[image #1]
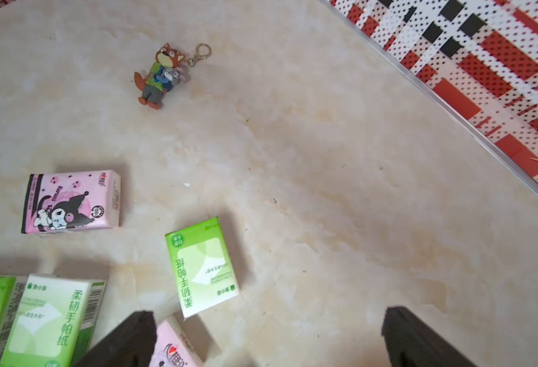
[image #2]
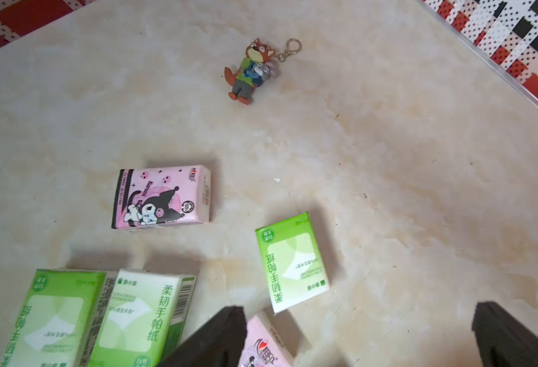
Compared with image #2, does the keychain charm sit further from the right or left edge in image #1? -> Right
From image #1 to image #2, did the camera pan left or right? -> Left
